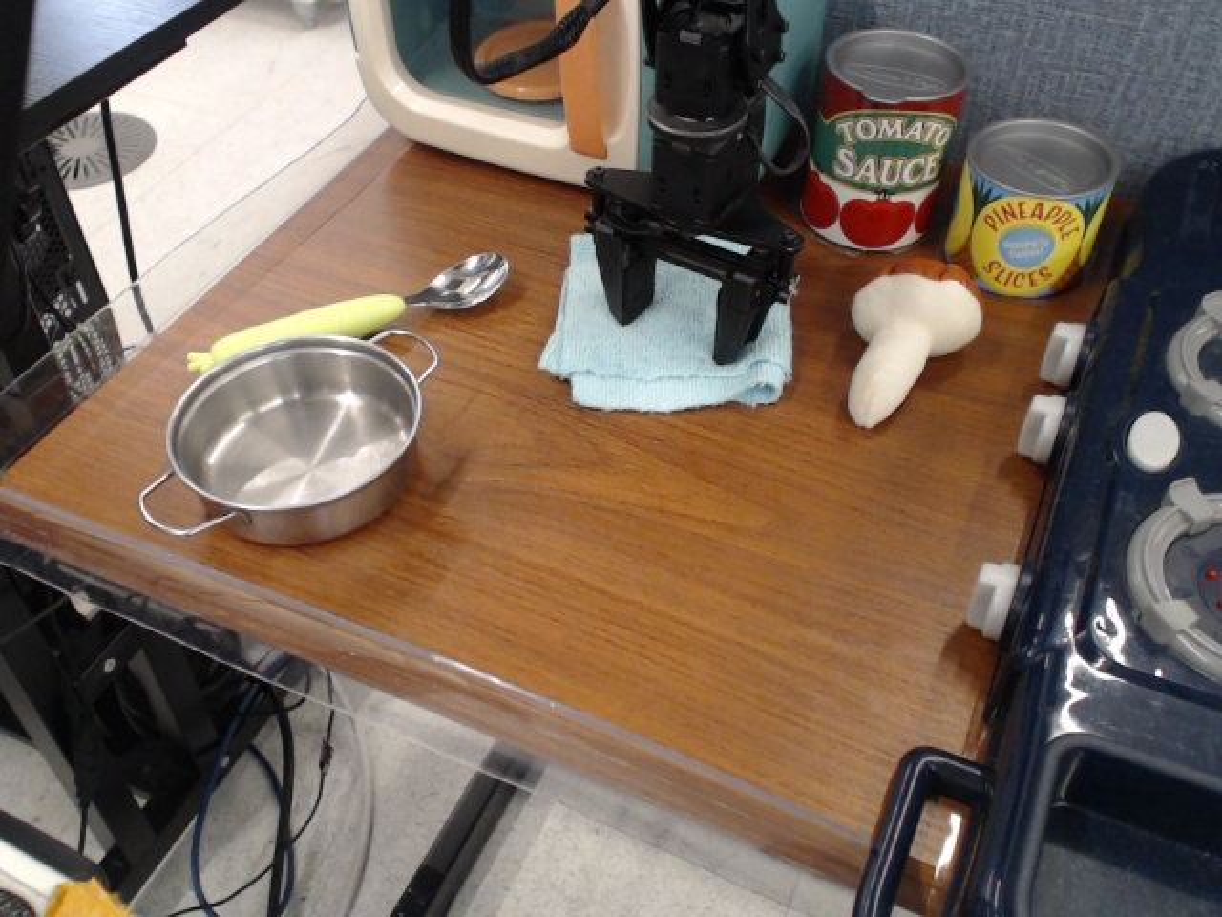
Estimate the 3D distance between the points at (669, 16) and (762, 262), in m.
0.104
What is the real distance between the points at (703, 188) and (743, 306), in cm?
5.3
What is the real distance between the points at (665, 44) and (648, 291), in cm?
13.6
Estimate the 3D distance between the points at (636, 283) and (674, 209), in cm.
5.9
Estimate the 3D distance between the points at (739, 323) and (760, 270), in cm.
2.6
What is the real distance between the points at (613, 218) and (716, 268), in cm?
5.1
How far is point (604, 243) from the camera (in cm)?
50.5
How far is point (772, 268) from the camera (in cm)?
48.4
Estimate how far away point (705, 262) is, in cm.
49.5
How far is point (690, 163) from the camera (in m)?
0.459
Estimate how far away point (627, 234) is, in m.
0.503
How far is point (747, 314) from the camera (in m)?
0.488
